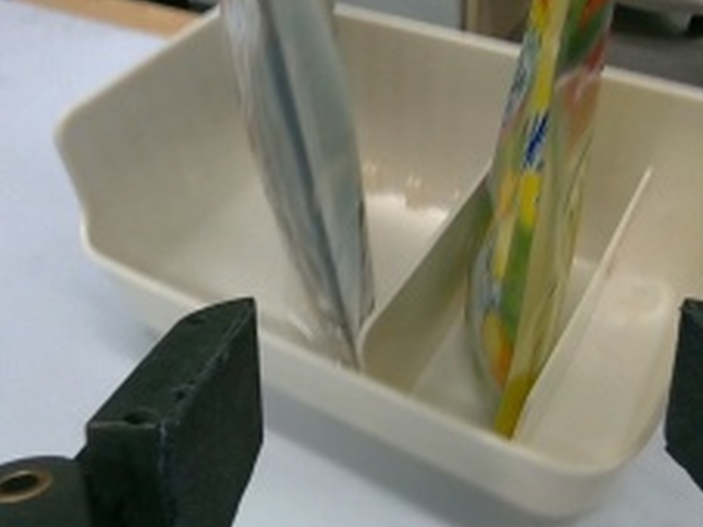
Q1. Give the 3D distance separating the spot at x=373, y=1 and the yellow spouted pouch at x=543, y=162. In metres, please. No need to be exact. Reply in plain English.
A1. The distance is about 1.49 m.

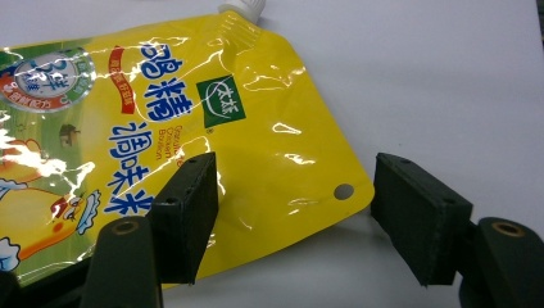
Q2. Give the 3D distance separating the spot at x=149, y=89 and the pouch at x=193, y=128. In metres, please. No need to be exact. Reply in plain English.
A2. The distance is about 0.04 m.

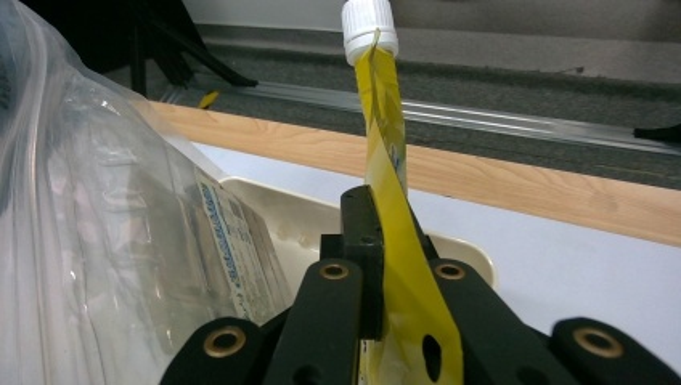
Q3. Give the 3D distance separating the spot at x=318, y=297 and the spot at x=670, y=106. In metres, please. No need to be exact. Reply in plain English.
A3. The distance is about 1.41 m.

